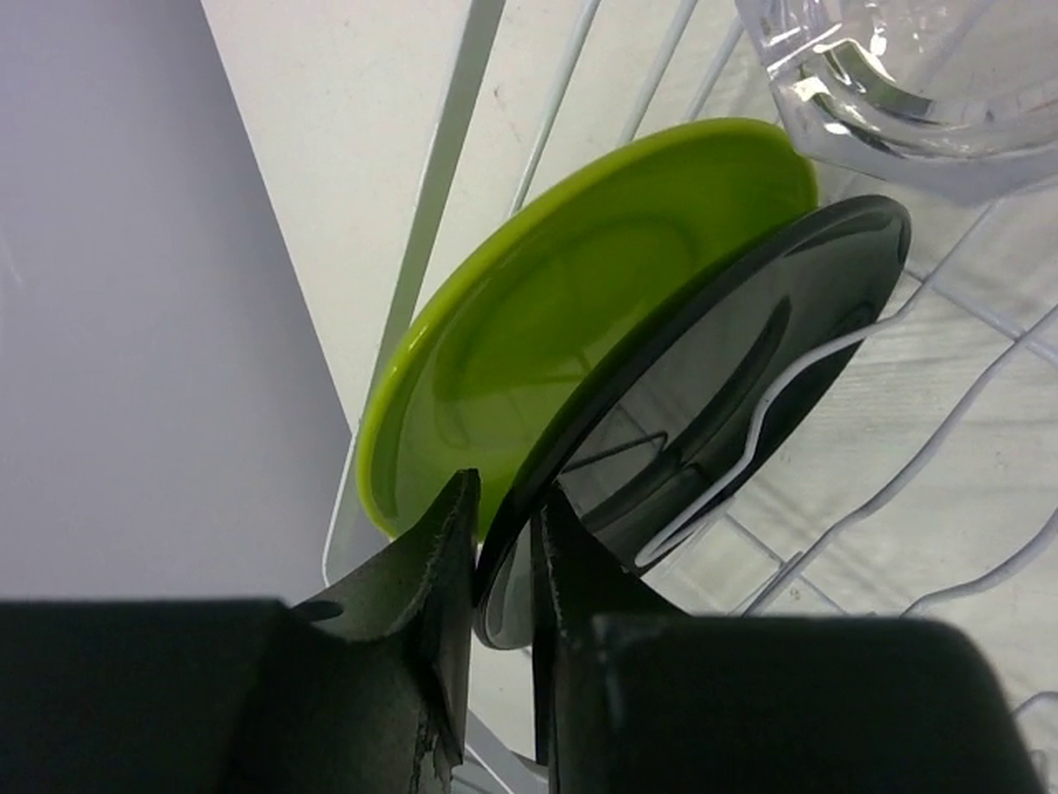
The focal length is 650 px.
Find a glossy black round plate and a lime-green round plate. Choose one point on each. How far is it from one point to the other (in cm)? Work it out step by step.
Glossy black round plate: pixel (655, 425), depth ≈ 16.3 cm
Lime-green round plate: pixel (531, 313), depth ≈ 15.9 cm
Difference across the image ≈ 4.2 cm
Depth difference = 16.3 - 15.9 = 0.4 cm
Distance = sqrt(difference across the image^2 + depth difference^2) = sqrt(4.2^2 + 0.4^2) = 4.2 cm
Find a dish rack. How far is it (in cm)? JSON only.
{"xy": [910, 500], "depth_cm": 21.8}
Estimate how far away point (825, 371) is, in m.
0.203
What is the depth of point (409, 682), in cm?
5.9
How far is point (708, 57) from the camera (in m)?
0.202
